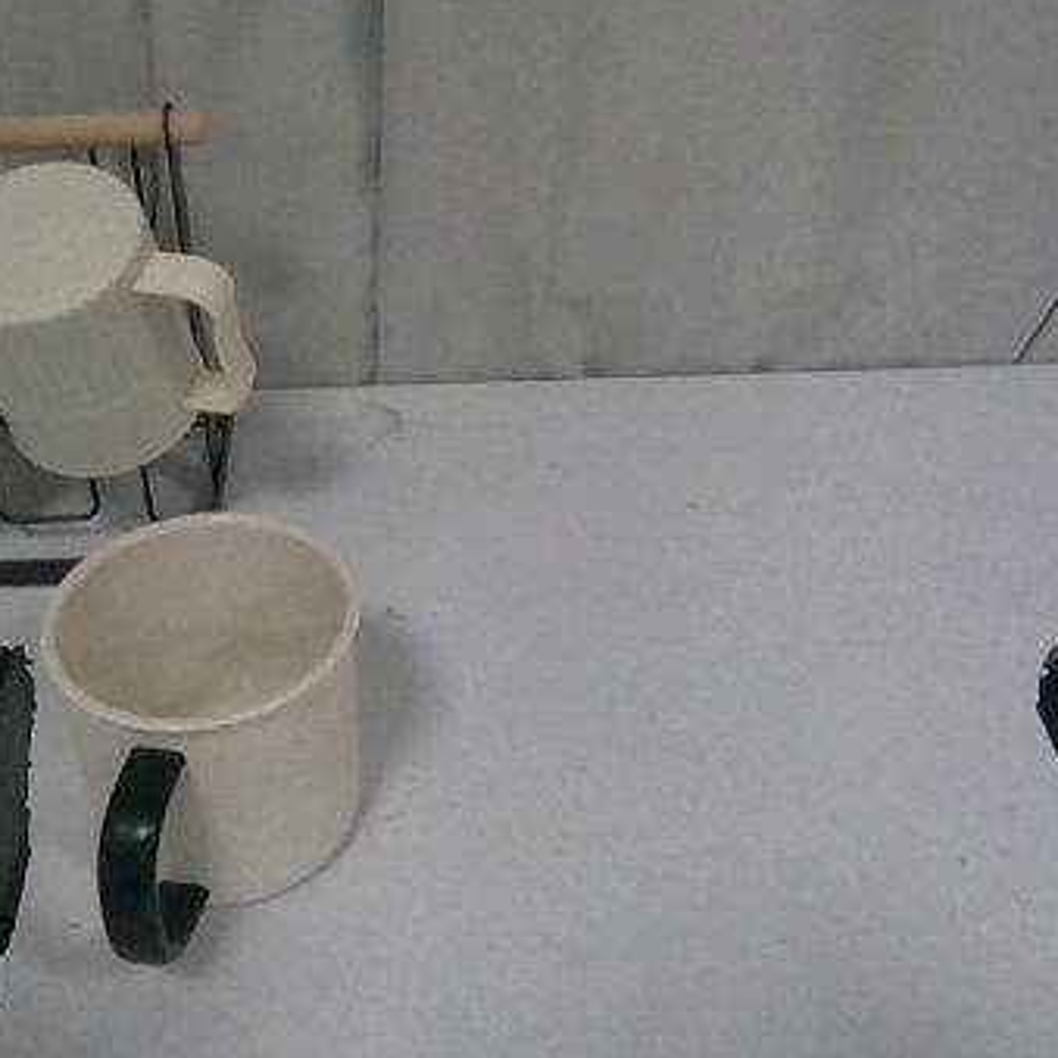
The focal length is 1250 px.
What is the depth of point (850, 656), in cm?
46.3
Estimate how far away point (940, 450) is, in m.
0.574
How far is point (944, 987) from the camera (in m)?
0.348
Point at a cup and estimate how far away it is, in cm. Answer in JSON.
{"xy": [195, 644], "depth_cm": 42.8}
